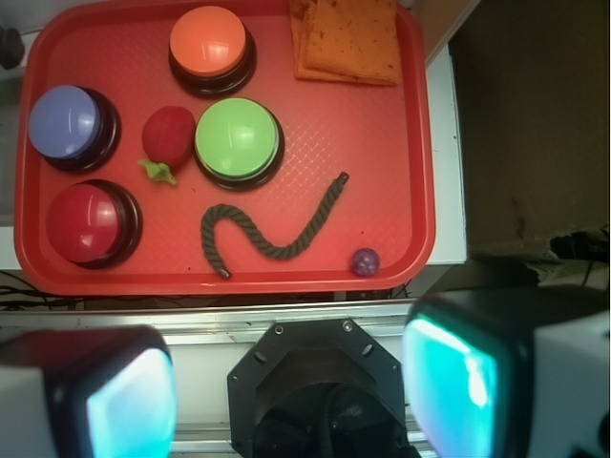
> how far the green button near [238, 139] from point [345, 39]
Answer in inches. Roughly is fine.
It comes to 6 inches.
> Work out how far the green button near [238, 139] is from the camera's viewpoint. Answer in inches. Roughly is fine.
11 inches.
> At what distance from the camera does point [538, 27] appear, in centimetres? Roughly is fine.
About 25 centimetres.
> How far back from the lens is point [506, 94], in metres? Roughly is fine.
It's 0.30 metres away.
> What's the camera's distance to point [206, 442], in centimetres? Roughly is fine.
The camera is 28 centimetres from point [206, 442].
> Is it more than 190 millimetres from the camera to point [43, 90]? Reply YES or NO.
YES
